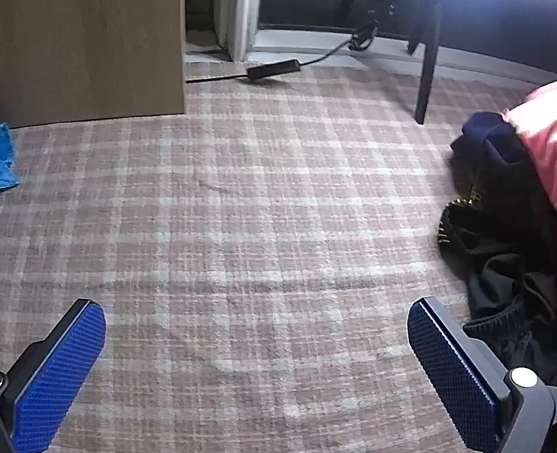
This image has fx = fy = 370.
### Depth to the pink-and-cream checked cover near [251, 219], please.
36.0cm

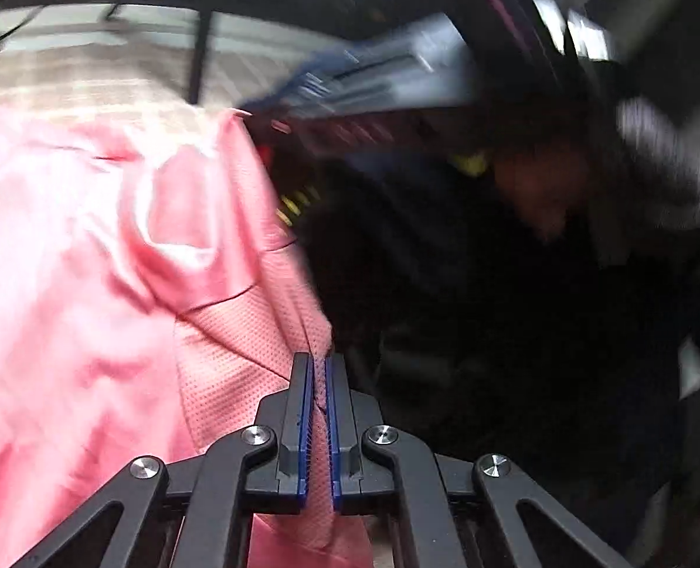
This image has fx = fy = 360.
### Depth to the pink shirt near [33, 282], please.
10.7cm

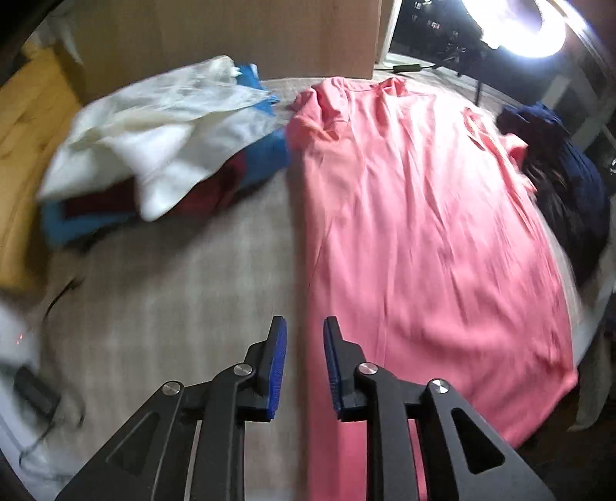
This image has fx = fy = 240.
### Depth to the pink garment near [416, 216], please.
20.7cm

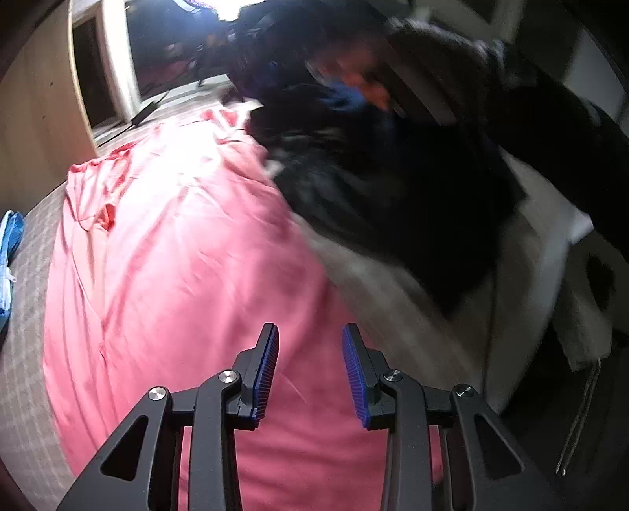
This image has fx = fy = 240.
### Depth to the pink garment near [177, 275], please.
19.7cm

